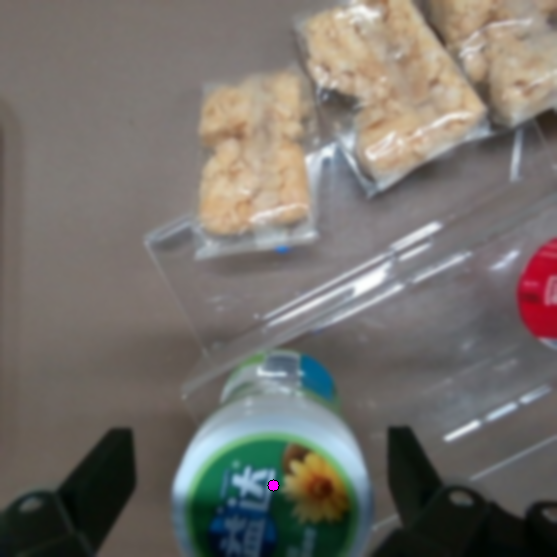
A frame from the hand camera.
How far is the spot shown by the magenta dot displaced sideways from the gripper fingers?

right by 0.5 centimetres

